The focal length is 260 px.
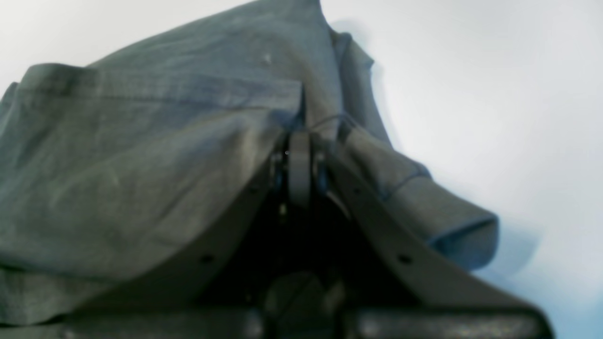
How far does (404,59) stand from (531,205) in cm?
13.1

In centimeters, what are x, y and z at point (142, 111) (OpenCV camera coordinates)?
(-10.3, -3.7, 16.5)

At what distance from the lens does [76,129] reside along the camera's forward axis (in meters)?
0.163

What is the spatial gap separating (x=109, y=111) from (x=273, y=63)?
0.111 meters

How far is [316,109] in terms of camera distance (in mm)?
160

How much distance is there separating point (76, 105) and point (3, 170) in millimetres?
58

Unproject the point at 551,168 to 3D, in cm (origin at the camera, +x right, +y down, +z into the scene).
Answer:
(16.2, -0.1, 16.6)

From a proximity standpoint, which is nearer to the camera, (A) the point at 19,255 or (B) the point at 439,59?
(A) the point at 19,255

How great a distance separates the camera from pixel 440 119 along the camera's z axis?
180 mm

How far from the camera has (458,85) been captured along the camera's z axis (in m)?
0.185

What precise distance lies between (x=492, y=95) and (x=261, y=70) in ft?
0.535

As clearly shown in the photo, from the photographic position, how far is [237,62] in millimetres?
182

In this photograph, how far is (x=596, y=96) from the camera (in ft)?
0.566

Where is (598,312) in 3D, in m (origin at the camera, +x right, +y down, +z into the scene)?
(0.172, 0.083, 0.146)

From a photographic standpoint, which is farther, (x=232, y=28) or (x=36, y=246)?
(x=232, y=28)

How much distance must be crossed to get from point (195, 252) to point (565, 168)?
0.734 feet

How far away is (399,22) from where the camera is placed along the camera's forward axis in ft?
0.670

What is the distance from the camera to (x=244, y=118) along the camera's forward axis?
15.8cm

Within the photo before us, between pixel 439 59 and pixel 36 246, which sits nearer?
pixel 36 246

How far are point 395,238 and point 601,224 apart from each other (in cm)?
18.9

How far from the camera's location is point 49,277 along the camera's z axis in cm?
14.1
